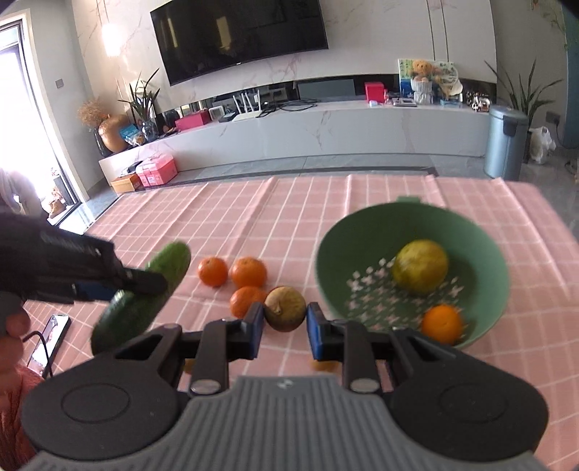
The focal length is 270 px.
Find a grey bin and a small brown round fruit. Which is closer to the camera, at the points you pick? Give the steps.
Grey bin: pixel (505, 141), depth ≈ 97.5 cm
Small brown round fruit: pixel (285, 308), depth ≈ 13.4 cm
Comparison: 13.4 < 97.5
Closer: small brown round fruit
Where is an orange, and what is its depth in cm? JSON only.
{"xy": [442, 322], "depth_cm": 21.6}
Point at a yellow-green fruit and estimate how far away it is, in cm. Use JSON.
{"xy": [420, 266], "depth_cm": 25.1}
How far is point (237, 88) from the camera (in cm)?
171.0
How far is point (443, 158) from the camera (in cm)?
139.6
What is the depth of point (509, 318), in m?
0.224
